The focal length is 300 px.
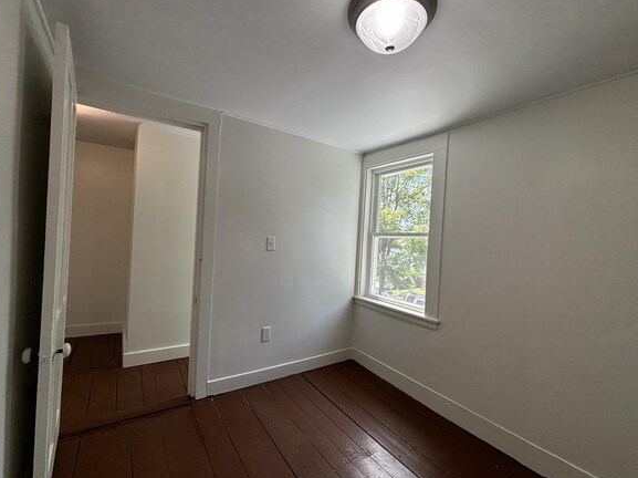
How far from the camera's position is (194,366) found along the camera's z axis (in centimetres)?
224

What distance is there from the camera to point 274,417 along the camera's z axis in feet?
6.84

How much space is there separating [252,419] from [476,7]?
2540mm

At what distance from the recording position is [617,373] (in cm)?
147

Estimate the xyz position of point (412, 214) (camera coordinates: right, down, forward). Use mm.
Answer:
(843, -223, 2665)

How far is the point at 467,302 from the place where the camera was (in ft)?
6.92

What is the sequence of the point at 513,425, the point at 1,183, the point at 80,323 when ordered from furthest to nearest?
the point at 80,323 → the point at 513,425 → the point at 1,183

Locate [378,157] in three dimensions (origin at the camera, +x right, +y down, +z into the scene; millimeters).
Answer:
(587, -799, 2927)

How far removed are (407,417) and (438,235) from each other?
1382 millimetres

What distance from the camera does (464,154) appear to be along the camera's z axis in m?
2.19

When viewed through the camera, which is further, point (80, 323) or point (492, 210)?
point (80, 323)

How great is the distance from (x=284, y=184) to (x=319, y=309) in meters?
1.23

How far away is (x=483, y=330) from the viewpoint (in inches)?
79.0

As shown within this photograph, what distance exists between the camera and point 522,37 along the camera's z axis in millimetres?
1254

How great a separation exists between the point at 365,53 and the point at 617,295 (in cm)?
173

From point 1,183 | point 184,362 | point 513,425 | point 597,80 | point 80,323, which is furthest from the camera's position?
point 80,323

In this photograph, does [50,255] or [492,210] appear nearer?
[50,255]

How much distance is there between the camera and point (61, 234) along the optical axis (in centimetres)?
121

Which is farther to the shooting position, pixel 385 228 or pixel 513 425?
pixel 385 228

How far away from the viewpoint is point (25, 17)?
1.09 meters

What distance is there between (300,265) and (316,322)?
61 centimetres

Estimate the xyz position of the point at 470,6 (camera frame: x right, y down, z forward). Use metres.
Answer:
(0.56, -0.87, 1.11)

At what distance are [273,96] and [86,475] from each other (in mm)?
2364
